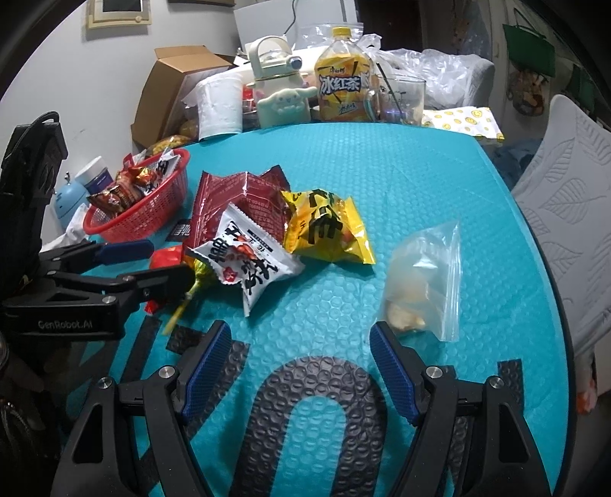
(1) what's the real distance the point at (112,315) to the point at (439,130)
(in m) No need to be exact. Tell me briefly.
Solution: Just about 0.44 m.
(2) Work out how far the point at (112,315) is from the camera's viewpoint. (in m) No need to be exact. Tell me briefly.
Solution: Maybe 0.08 m.
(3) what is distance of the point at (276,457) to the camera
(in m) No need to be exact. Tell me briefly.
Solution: It's about 0.10 m away.
